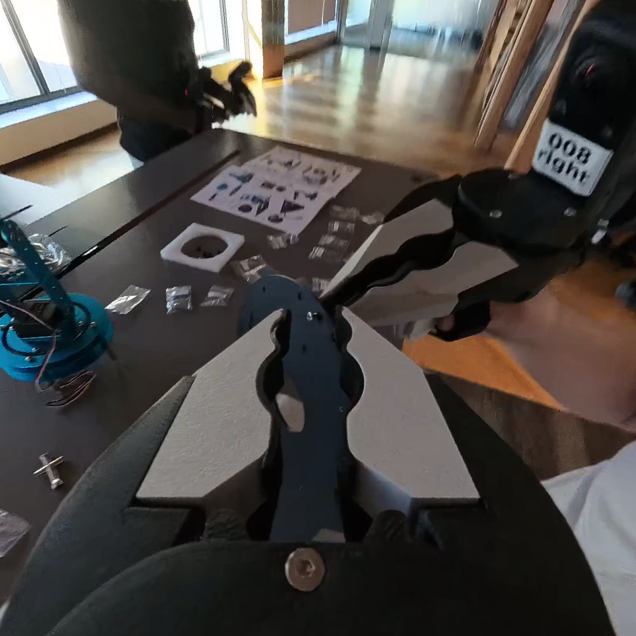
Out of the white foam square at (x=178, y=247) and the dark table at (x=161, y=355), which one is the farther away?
The white foam square
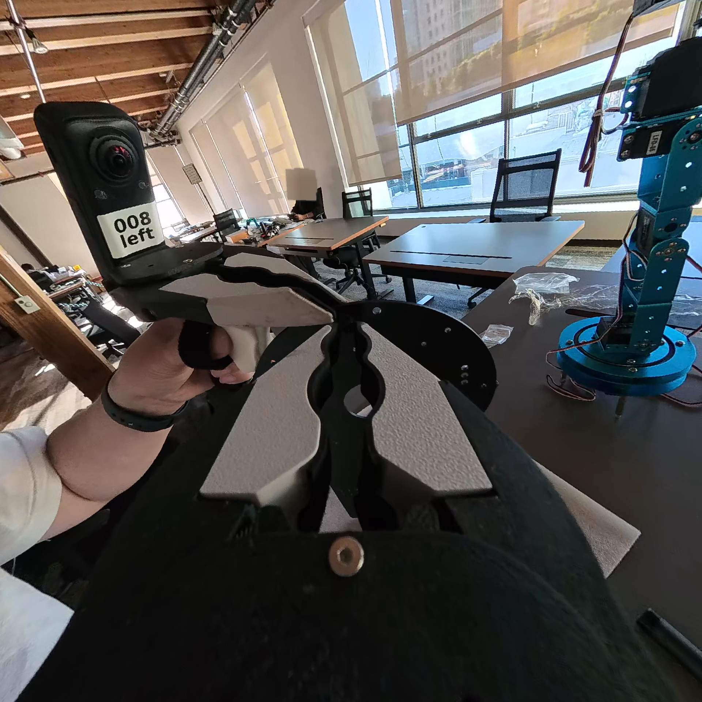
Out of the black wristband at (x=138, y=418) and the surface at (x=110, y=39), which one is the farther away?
The surface at (x=110, y=39)
